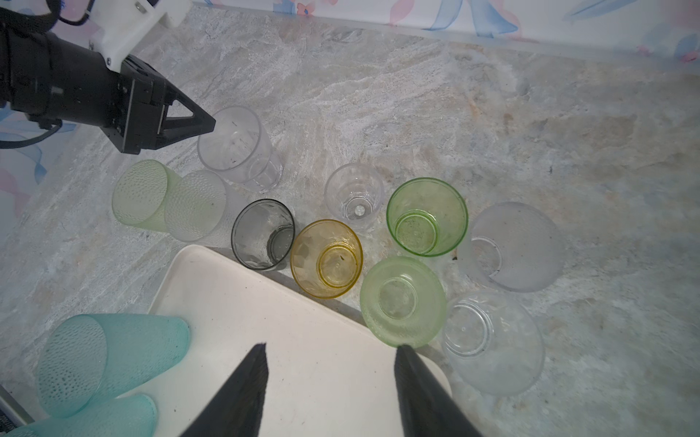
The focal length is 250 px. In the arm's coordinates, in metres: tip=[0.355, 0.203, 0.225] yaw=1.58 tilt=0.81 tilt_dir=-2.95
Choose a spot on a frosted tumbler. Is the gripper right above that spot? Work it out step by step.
Frosted tumbler: pixel (105, 352)
Going straight down, the gripper lands at: (362, 323)
Gap right in the picture ≈ -0.222 m
Gap up in the picture ≈ -0.017 m
Picture right, in the arm's axes = (cos(yaw), sin(yaw)) = (cos(1.58), sin(1.58)) = (-0.009, 1.000)
Picture up, in the arm's axes = (-sin(yaw), cos(yaw)) = (-1.000, -0.009)
Move = gap right * picture right + gap up * picture up = -0.222 * (-0.009, 1.000) + (-0.017) * (-1.000, -0.009) = (0.019, -0.222) m
Goal = tip + move = (0.355, 0.203) + (0.019, -0.222) = (0.374, -0.019) m
Length of the move = sqrt(0.019^2 + (-0.222)^2) = 0.223 m
Lined up (within 0.02 m)? 0.223 >= 0.02, so no
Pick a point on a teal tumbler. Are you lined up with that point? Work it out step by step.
Teal tumbler: pixel (127, 416)
Going straight down, the gripper lands at: (362, 323)
Gap right in the picture ≈ -0.265 m
Gap up in the picture ≈ -0.091 m
Picture right, in the arm's axes = (cos(yaw), sin(yaw)) = (cos(1.58), sin(1.58)) = (-0.009, 1.000)
Picture up, in the arm's axes = (-sin(yaw), cos(yaw)) = (-1.000, -0.009)
Move = gap right * picture right + gap up * picture up = -0.265 * (-0.009, 1.000) + (-0.091) * (-1.000, -0.009) = (0.093, -0.264) m
Goal = tip + move = (0.355, 0.203) + (0.093, -0.264) = (0.448, -0.061) m
Length of the move = sqrt(0.093^2 + (-0.264)^2) = 0.280 m
Lined up (within 0.02 m)? 0.280 >= 0.02, so no
